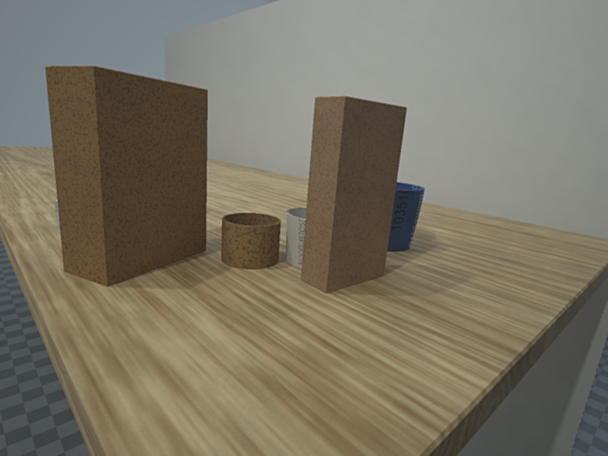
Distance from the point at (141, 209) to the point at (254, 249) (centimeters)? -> 11.2 cm
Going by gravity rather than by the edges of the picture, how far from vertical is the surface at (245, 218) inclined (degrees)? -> 0°
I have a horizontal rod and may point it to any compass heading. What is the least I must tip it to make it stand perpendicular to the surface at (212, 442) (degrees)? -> 90°
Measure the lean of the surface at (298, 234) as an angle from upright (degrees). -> 3°
